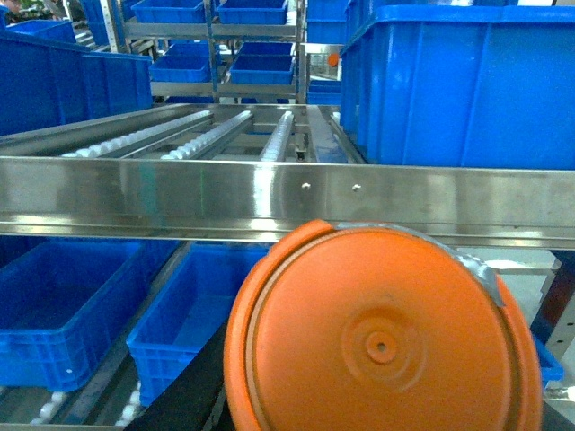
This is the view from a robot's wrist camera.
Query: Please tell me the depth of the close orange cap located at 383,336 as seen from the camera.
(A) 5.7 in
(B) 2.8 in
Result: (B)
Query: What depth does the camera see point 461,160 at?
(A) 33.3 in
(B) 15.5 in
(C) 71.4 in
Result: (B)
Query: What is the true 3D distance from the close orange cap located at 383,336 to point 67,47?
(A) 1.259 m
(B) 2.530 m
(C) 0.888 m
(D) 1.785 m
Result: (C)
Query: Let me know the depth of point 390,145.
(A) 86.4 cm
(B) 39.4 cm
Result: (B)
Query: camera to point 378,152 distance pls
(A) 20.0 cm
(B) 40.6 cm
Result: (B)
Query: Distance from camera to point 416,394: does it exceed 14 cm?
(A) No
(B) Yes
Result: (A)
